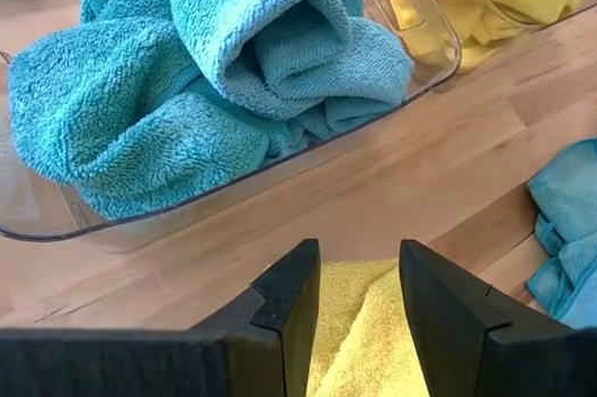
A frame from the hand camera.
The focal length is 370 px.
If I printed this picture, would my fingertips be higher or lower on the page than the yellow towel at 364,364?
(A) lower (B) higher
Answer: B
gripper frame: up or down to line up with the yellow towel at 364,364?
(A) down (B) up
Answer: A
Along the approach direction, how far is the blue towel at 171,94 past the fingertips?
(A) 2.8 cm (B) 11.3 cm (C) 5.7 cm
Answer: B
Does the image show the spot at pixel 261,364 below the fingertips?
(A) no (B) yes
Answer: B
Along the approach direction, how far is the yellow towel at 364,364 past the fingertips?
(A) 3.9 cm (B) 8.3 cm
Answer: B
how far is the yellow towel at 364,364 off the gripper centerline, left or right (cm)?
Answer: 1.1 cm to the right
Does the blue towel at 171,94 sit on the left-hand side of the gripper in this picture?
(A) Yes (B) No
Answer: A
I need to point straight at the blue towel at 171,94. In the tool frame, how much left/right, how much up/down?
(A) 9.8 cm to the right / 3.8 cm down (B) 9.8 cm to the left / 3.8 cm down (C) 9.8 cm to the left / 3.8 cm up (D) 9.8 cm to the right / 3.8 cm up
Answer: C
